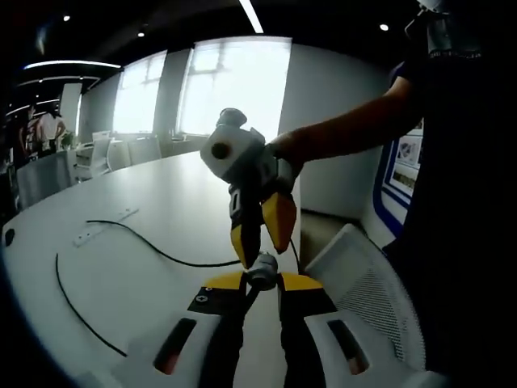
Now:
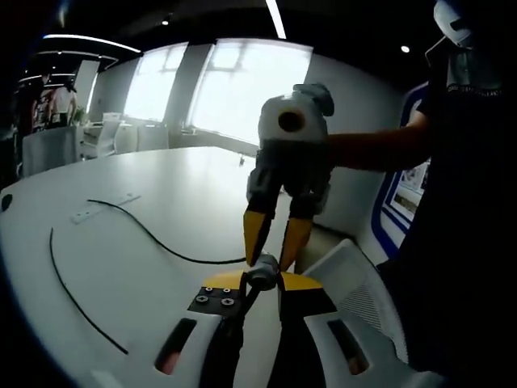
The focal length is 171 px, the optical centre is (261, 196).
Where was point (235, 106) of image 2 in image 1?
[222, 106]
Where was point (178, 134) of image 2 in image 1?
[170, 142]
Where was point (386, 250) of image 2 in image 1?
[392, 230]
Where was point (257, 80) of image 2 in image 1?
[240, 78]
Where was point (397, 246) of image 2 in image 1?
[402, 224]
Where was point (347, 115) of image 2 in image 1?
[335, 100]
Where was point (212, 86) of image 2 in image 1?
[196, 90]
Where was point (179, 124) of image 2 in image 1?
[169, 133]
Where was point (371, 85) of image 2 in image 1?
[355, 67]
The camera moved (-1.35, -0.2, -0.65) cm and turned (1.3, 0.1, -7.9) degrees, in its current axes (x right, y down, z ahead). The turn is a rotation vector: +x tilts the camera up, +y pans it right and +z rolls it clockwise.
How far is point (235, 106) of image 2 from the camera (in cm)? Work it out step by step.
In image 1: (222, 106)
Lens distortion: too large to triangulate
Depth ≈ 246.7 cm
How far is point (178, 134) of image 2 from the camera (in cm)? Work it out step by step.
In image 1: (170, 142)
Lens distortion: too large to triangulate
Depth ≈ 228.4 cm
